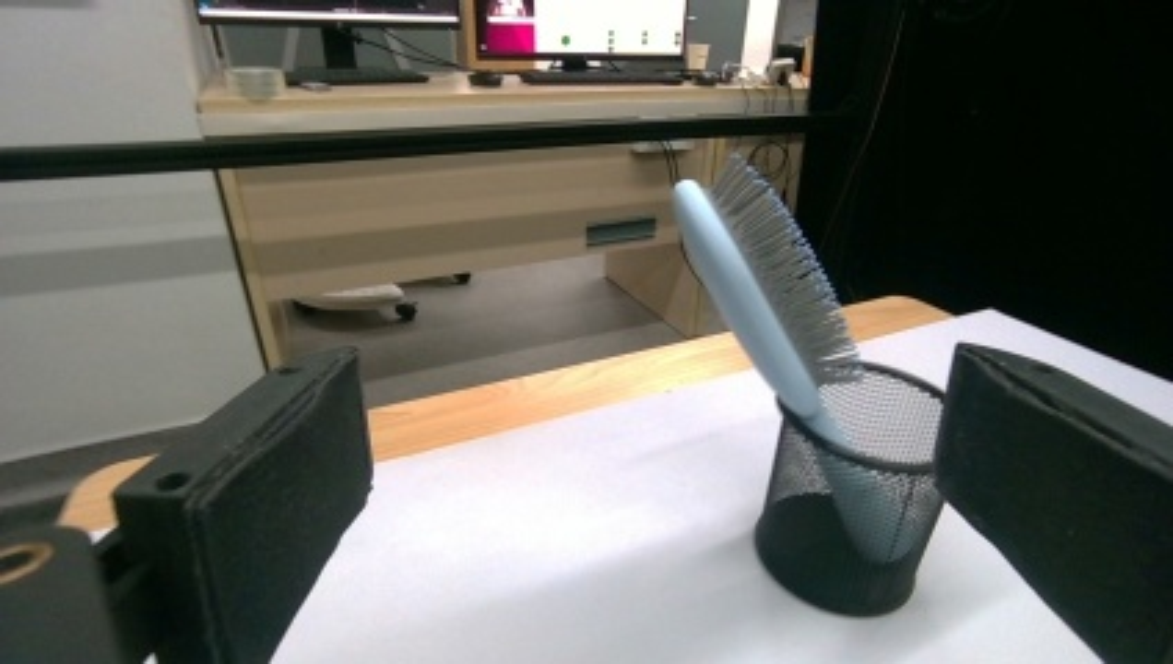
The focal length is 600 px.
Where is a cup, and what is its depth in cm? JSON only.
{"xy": [853, 499], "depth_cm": 26.3}
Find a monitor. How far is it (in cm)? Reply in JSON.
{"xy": [568, 31], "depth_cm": 162.6}
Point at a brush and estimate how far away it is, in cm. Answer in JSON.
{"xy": [751, 255], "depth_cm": 22.6}
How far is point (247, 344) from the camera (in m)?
1.294
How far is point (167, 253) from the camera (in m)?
1.157
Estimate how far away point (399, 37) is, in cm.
167.2
